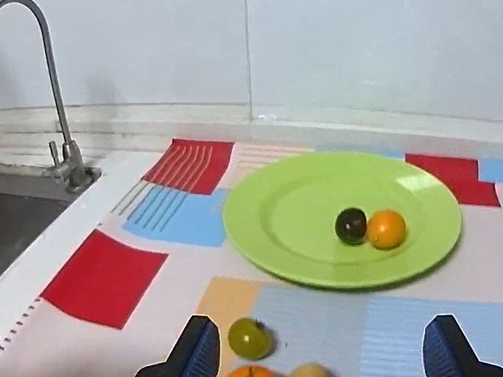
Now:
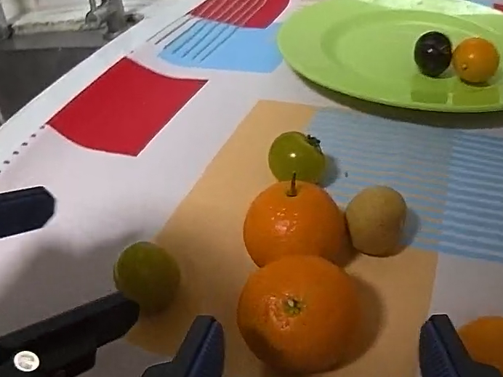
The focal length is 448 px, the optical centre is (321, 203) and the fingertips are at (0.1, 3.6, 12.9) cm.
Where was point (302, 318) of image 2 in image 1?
out of view
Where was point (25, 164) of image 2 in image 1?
[29, 334]
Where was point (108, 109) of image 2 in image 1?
[90, 282]
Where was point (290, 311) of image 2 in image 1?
out of view
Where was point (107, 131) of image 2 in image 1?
[93, 305]
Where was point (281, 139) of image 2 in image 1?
[236, 324]
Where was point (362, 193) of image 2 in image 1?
[298, 369]
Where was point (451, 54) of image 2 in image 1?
[365, 227]
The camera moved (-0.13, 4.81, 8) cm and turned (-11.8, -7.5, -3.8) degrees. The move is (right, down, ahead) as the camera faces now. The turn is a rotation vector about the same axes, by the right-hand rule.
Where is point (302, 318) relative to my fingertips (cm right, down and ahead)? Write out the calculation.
Same point in image 1: out of view, so can't triangulate
Depth by eye ≈ 13.3 cm
Right of the camera = (x − centre x) × depth / focal length = (302 − 321) × 13.3 / 448 = -0.6 cm
Down from the camera = (y − centre y) × depth / focal length = (318 − 203) × 13.3 / 448 = 3.4 cm
From the fingertips = (right, down, depth) − fingertips = (-0.6, 3.4, 13.3) − (0.1, 3.6, 12.9) = (-0.7, -0.2, 0.4) cm
Between the fingers? yes
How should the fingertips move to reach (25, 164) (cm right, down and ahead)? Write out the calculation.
Same point in image 1: (29, 334)
Lens distortion: too large to triangulate
Depth by eye ≈ 23.3 cm
Right of the camera ≈ -18.3 cm
Down from the camera ≈ -2.4 cm
From the fingertips = (right, down, depth) − fingertips = (-18.3, -2.4, 23.3) − (0.1, 3.6, 12.9) = (-18.4, -6.0, 10.4) cm
Between the fingers? no
